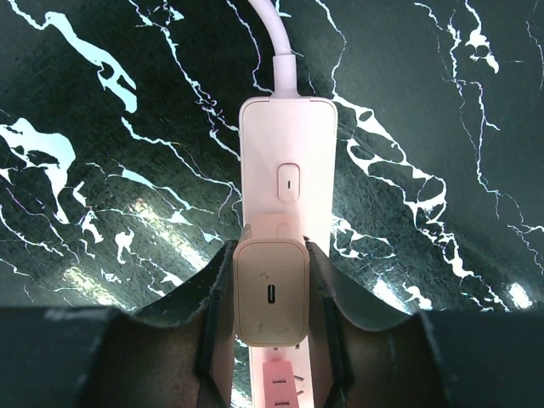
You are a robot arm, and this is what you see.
Prompt: Check whether the distance from the camera to the pink power strip located at (285,153) exceeds 300 millimetres. True or false?
Response: false

Prompt: Check whether the distance from the camera to the plug located at (272,293) exceeds 300 millimetres. True or false?
Response: false

Prompt: Check whether the distance from the camera to the spot at (500,207) exceeds 94 millimetres. True or false?
Response: true

